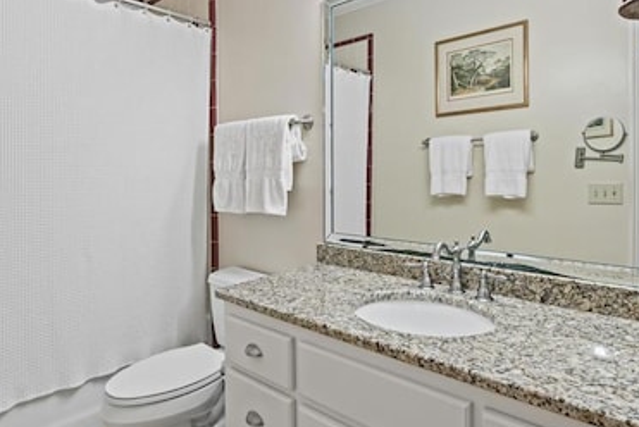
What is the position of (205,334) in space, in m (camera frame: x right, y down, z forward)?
(-0.61, 0.65, 2.58)

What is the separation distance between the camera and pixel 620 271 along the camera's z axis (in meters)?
1.13

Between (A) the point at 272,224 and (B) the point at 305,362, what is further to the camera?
(A) the point at 272,224

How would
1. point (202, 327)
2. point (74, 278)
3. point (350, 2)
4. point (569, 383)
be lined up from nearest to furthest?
point (569, 383)
point (350, 2)
point (74, 278)
point (202, 327)

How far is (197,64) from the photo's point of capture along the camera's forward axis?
2346 millimetres

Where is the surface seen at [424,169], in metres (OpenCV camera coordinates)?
(0.38, -0.16, 1.54)

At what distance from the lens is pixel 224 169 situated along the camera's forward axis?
219 centimetres

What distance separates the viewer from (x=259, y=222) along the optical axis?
2193 mm

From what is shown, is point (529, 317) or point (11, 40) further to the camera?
point (11, 40)

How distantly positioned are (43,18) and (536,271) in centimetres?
211

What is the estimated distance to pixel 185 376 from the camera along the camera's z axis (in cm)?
186

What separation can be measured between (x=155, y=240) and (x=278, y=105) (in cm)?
92

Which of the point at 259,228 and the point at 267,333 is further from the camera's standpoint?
the point at 259,228

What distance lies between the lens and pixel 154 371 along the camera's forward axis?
1.91m

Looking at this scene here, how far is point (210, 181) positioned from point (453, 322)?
1621mm

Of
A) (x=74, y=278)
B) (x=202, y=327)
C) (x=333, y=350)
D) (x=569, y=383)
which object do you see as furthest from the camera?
(x=202, y=327)

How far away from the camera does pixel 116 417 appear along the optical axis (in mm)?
1705

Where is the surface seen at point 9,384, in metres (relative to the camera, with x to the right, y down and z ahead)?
(-1.21, 0.66, 1.95)

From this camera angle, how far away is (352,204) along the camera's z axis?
5.86 ft

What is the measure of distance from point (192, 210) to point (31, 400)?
1.02 m

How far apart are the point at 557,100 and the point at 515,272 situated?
20.3 inches

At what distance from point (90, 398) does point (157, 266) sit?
63cm

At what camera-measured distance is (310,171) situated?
1.93 meters
